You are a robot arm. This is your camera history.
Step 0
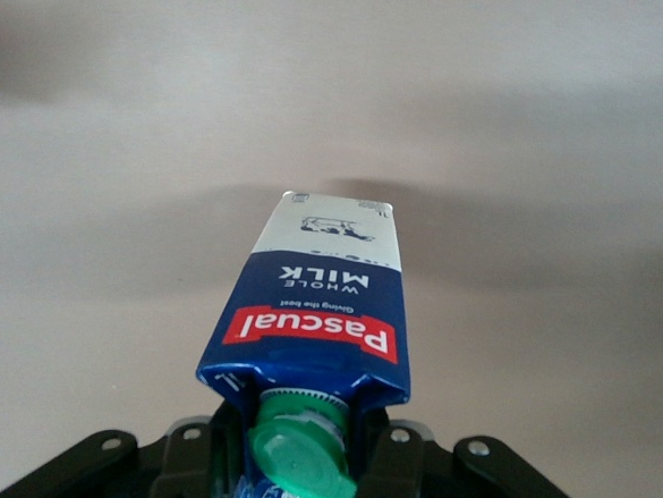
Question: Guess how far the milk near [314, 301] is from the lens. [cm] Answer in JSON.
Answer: {"answer_cm": 16.2}

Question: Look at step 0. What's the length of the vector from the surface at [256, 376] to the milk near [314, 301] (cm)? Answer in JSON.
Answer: {"answer_cm": 3.7}

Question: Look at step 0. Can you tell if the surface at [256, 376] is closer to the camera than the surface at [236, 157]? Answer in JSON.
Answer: {"answer": true}

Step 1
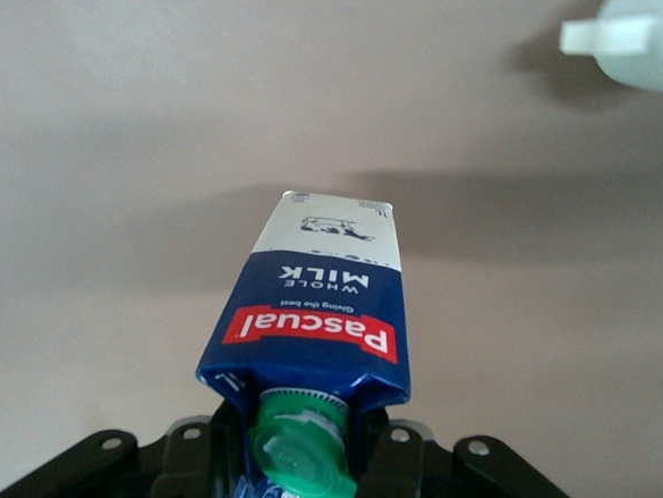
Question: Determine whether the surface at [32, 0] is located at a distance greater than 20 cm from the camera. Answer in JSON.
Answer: {"answer": true}

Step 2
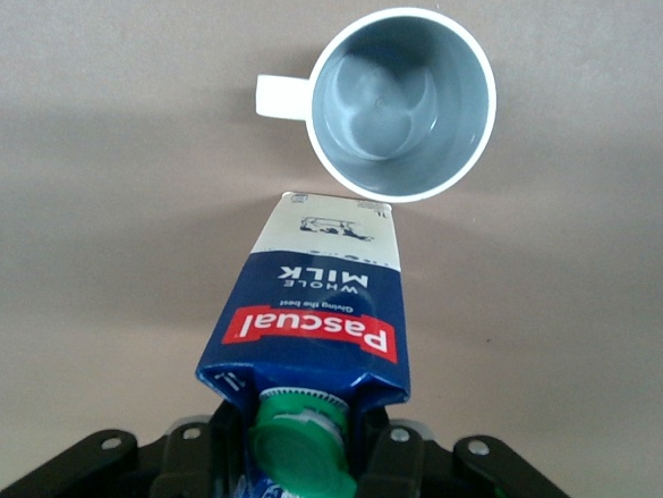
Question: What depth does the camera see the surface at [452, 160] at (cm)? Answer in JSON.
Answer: {"answer_cm": 22.3}

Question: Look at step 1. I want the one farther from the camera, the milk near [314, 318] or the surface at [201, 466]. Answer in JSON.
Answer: {"answer": "milk near [314, 318]"}

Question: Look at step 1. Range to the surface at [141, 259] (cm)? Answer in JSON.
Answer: {"answer_cm": 42.8}

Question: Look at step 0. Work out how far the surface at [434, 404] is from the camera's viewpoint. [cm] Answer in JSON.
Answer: {"answer_cm": 45.6}

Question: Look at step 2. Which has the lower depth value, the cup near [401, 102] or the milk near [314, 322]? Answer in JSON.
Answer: {"answer": "milk"}

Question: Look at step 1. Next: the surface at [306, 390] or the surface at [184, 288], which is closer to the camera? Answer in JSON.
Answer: {"answer": "surface at [306, 390]"}

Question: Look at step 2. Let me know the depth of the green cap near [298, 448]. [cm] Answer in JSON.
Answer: {"answer_cm": 12.6}

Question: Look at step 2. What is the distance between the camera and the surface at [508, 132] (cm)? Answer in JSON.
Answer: {"answer_cm": 28.4}

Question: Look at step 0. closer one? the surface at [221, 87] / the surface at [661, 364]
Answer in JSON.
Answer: {"answer": "surface at [221, 87]"}

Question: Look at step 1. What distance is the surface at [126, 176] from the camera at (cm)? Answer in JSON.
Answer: {"answer_cm": 39.1}

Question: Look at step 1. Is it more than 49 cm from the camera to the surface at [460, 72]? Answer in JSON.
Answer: {"answer": false}

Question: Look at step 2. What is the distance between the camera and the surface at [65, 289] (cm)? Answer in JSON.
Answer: {"answer_cm": 32.7}

